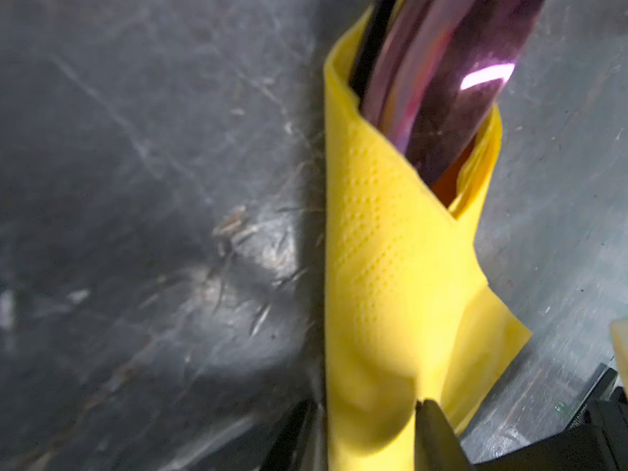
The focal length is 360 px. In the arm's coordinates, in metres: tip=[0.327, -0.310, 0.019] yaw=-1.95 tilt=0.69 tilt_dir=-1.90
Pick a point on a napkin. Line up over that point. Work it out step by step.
Napkin: at (386, 269)
Going straight down, the gripper lands at: (359, 425)
Error right in the picture ≈ 0.004 m
Error up in the picture ≈ 0.045 m
Picture right, in the arm's axes = (cos(yaw), sin(yaw)) = (cos(-1.95), sin(-1.95)) = (-0.370, -0.929)
Picture up, in the arm's axes = (-sin(yaw), cos(yaw)) = (0.929, -0.370)
Move = error right * picture right + error up * picture up = 0.004 * (-0.370, -0.929) + 0.045 * (0.929, -0.370) = (0.040, -0.020) m
New position = tip + move = (0.327, -0.310) + (0.040, -0.020) = (0.367, -0.330) m
Distance to move = sqrt(0.040^2 + (-0.020)^2) = 0.045 m
Already lined up (within 0.02 m)? 0.045 >= 0.02, so no
